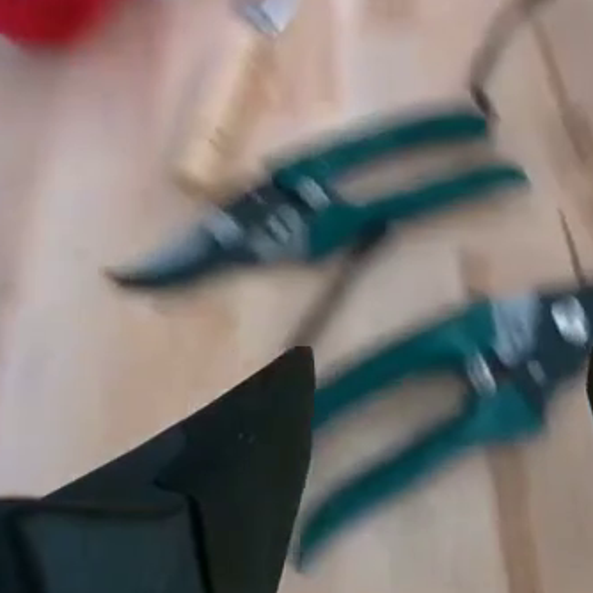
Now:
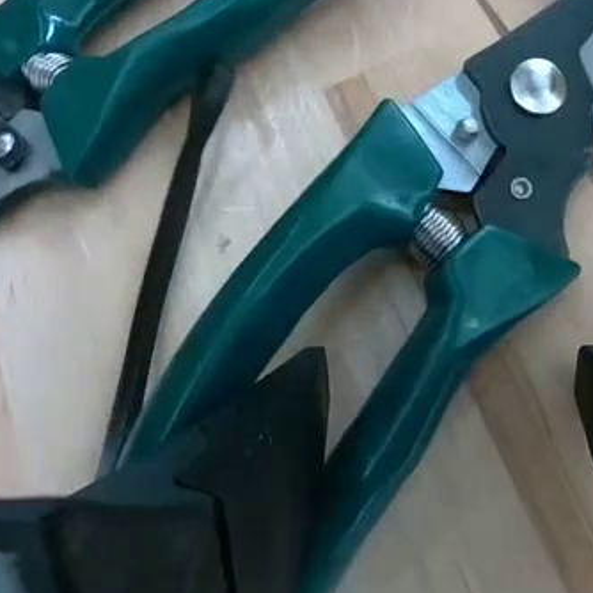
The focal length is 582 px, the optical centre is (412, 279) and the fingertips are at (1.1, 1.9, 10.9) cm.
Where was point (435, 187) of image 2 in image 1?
[490, 346]
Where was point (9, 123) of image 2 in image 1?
[282, 216]
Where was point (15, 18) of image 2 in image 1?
[304, 160]
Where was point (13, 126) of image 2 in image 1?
[284, 219]
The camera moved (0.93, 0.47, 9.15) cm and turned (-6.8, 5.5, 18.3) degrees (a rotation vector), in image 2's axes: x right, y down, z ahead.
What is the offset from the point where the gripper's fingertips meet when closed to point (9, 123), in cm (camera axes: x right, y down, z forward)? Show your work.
In image 1: (282, 216)
Lens distortion: small
Corrected for the turn = (282, 216) rotated by (6.8, -5.5, -18.3) degrees = (195, 199)
Parallax in x = 195 - 9 = 186 px
Pixels from centre = 195 - 412 = -217 px
Depth = (focal length × move right - pixels from centre × move ahead) / parallax = (582 × 0.93 - (-217) × 9.15) / 186 = (541.26 - (-1985.55)) / 186 = 2526.81 / 186 = 13.6 cm
Right of the camera ≈ -9.6 cm
Down from the camera ≈ -3.7 cm
From the fingertips = (right, down, depth) - fingertips = (-9.6, -3.7, 13.6) - (1.1, 1.9, 10.9) = (-10.7, -5.6, 2.7) cm
Between the fingers? no
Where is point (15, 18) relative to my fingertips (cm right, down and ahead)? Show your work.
In image 1: (304, 160)
Lens distortion: small
Corrected for the turn = (304, 160) rotated by (6.8, -5.5, -18.3) degrees = (196, 135)
Parallax in x = 196 - 15 = 181 px
Pixels from centre = 196 - 412 = -216 px
Depth = (focal length × move right - pixels from centre × move ahead) / parallax = (582 × 0.93 - (-216) × 9.15) / 181 = (541.26 - (-1976.4)) / 181 = 2517.66 / 181 = 13.9 cm
Right of the camera = (x - centre x) × depth / focal length = (15 - 412) × 13.9 / 582 = -9.5 cm
Down from the camera = (y - centre y) × depth / focal length = (18 - 279) × 13.9 / 582 = -6.2 cm
From the fingertips = (right, down, depth) - fingertips = (-9.5, -6.2, 13.9) - (1.1, 1.9, 10.9) = (-10.6, -8.1, 3.0) cm
Between the fingers? no
